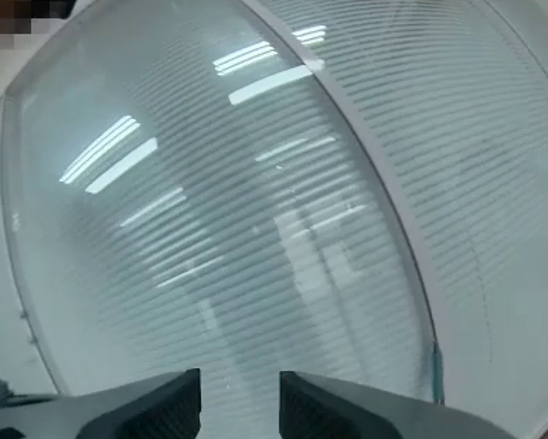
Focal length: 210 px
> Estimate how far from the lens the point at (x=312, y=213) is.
40.1 cm or so.
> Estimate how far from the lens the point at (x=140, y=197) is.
41.4 cm or so.
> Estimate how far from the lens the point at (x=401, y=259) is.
38.5 cm or so.
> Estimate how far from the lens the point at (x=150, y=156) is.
42.7 cm or so.
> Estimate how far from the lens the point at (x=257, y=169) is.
41.6 cm or so.
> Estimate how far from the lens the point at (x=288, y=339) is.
36.7 cm or so.
